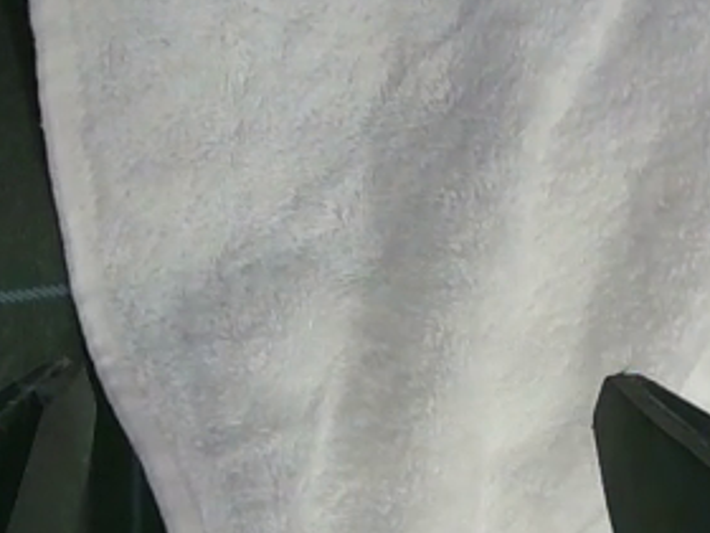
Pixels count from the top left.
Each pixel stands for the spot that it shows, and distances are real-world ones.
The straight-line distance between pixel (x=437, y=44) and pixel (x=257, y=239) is 7 cm.
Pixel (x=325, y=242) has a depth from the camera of 27 cm.
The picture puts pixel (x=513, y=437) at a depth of 28 cm.
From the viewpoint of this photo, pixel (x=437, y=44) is 27 cm away.
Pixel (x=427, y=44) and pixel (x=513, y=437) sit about 11 cm from each other.
